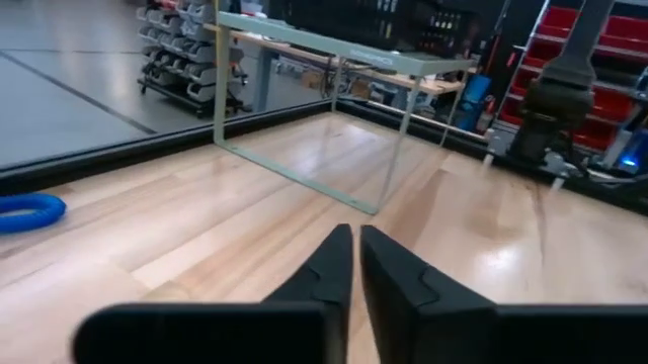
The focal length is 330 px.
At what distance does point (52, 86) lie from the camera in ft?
9.101

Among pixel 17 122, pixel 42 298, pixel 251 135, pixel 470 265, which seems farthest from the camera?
pixel 17 122

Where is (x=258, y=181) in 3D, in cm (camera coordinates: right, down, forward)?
(-7.3, -0.4, 35.2)

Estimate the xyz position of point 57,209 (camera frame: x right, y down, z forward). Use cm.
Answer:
(-20.0, 1.9, 24.0)

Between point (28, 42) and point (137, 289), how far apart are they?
493.5cm

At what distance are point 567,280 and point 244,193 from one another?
31.4cm

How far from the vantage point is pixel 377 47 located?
0.317 meters

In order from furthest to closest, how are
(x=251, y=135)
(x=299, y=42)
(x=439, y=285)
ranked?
(x=251, y=135) → (x=299, y=42) → (x=439, y=285)

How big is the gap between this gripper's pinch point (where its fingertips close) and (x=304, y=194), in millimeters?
239

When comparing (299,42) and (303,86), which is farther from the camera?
(303,86)

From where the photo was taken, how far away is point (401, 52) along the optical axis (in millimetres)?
340

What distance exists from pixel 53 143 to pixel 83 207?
220.8cm

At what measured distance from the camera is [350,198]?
13.97 inches

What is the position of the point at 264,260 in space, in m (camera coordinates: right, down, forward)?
(-0.047, 0.057, 0.247)

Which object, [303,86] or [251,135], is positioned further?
[303,86]

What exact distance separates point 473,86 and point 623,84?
127.4 centimetres

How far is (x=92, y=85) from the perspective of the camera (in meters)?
2.979

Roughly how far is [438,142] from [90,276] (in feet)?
1.791

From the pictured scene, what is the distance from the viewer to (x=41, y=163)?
275mm

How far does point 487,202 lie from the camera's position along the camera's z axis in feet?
1.366

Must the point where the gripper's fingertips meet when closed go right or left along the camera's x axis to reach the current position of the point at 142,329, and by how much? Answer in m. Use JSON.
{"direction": "left", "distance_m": 0.030}

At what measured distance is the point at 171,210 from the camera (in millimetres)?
278

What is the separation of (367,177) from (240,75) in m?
3.236

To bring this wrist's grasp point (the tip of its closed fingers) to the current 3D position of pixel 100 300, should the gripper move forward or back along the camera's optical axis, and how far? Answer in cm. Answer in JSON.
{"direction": "forward", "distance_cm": 8.0}

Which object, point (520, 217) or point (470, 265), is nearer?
point (470, 265)

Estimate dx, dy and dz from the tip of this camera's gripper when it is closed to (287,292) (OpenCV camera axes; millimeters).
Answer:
(-18, 2, -46)

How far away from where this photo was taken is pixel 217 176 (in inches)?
13.61
